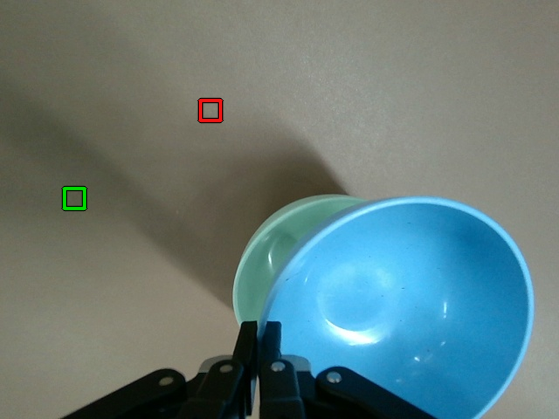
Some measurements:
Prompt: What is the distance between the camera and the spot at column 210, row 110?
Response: The camera is 23.1 cm from the spot at column 210, row 110.

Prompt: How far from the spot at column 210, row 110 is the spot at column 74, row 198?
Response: 11.3 cm

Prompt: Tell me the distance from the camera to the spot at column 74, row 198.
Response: Maybe 23.5 cm.

